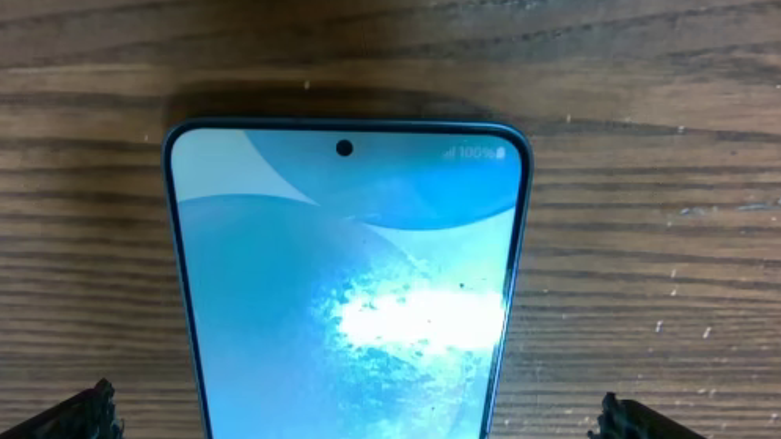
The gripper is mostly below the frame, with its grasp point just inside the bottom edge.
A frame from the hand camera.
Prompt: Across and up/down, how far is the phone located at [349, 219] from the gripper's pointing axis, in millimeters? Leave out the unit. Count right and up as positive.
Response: (-2, 29)

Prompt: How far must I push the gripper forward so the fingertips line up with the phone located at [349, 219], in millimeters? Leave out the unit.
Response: 28

